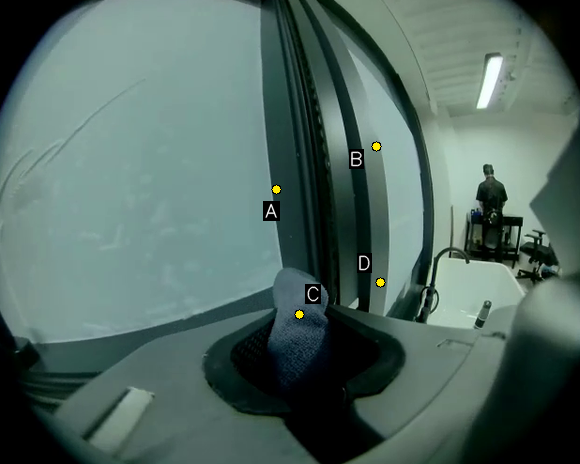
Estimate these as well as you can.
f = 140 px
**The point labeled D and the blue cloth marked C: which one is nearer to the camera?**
The blue cloth marked C

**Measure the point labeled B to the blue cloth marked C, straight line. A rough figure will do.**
About 19 cm

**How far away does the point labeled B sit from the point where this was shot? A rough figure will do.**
About 14 cm

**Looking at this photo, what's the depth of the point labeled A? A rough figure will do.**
About 16 cm

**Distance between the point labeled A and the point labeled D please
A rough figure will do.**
About 17 cm

